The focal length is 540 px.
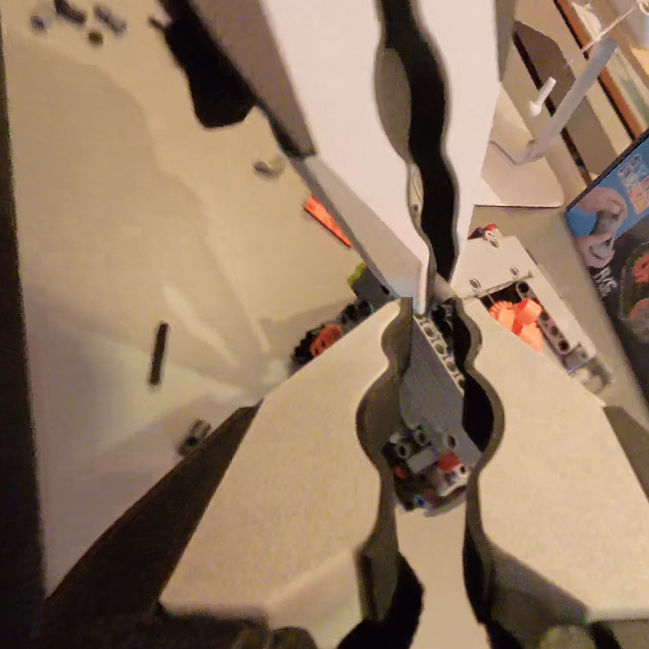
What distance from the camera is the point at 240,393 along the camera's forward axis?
0.883ft

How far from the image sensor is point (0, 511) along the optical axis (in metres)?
0.199

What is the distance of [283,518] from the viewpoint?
0.245 feet

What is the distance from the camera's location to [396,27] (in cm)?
13.8

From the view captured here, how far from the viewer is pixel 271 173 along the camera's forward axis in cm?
34.9

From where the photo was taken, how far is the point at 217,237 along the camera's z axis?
31.2cm
